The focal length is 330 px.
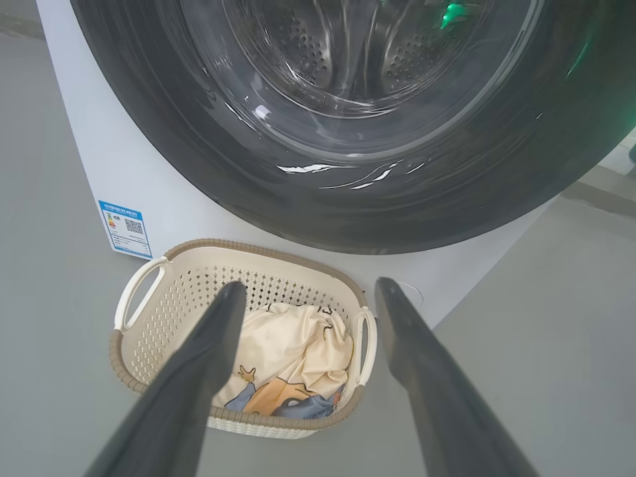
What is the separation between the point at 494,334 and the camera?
62.1 cm

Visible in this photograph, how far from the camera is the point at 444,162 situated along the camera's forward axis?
31.2cm

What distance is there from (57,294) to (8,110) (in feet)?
1.973

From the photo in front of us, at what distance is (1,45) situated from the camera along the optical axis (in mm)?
971

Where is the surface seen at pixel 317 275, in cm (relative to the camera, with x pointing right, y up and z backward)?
(-0.1, -5.4, -47.7)

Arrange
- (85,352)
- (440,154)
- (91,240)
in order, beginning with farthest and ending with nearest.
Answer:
(91,240) → (85,352) → (440,154)

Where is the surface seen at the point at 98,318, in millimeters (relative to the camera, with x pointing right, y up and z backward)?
(-331, -122, -492)

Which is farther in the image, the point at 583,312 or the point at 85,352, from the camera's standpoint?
the point at 583,312

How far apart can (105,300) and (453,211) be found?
1.707 ft

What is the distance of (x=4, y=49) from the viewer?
955 millimetres

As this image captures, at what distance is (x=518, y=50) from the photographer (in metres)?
0.252

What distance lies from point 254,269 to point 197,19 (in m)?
0.317

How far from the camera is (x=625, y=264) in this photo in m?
0.878

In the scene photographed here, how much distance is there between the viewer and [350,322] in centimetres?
45.0

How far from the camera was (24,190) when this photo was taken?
24.52 inches

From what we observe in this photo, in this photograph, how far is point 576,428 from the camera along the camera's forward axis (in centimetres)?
52.4

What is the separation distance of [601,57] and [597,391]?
623mm

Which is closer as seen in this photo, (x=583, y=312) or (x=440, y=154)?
(x=440, y=154)

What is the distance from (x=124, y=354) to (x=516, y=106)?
17.90 inches

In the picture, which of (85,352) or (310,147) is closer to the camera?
(310,147)

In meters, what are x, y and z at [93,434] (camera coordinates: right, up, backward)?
(-0.276, -0.242, -0.397)

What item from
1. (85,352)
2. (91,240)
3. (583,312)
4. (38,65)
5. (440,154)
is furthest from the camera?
(38,65)

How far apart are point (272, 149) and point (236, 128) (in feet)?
0.139
